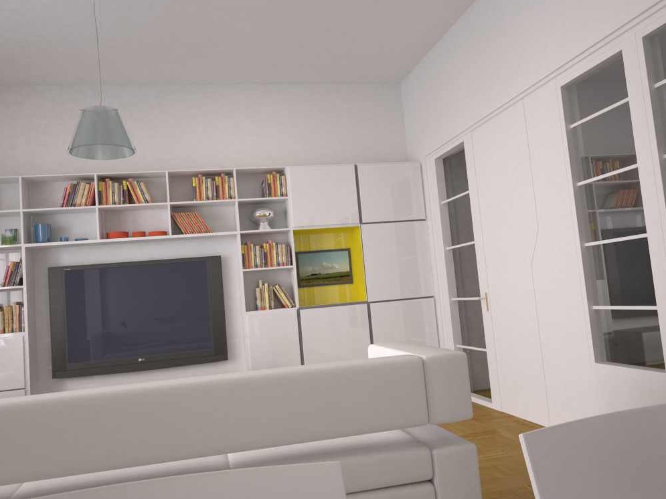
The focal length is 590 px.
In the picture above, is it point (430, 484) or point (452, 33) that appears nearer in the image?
point (430, 484)

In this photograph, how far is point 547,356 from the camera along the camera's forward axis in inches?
172

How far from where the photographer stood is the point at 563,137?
157 inches

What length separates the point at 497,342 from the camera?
5.09m

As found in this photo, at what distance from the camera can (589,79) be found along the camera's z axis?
3.76 metres

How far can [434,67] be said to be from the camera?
5.95 metres

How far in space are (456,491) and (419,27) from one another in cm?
438

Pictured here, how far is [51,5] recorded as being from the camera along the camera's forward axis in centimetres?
450

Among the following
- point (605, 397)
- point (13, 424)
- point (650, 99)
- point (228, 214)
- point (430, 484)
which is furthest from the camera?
point (228, 214)

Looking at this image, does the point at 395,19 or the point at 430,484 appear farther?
the point at 395,19

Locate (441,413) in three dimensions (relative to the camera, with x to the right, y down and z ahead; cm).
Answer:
(41, 62, 228)

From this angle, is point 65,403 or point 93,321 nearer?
point 65,403

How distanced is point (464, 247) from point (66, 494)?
5928 millimetres

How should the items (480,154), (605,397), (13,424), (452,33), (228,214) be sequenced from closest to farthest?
(13,424), (605,397), (480,154), (452,33), (228,214)

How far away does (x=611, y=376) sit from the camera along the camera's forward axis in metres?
3.70

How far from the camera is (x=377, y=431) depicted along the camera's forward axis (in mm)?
2223

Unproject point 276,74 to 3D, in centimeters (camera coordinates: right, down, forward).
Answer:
(-61, -187, 631)

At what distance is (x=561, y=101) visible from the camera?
3.98 meters

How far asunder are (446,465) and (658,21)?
2.55 meters

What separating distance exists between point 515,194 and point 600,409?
1690 mm

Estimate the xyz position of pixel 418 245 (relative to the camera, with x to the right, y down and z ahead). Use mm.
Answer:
(912, -47, 6373)

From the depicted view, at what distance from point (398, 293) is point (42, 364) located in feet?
11.8

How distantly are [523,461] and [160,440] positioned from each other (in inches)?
97.8
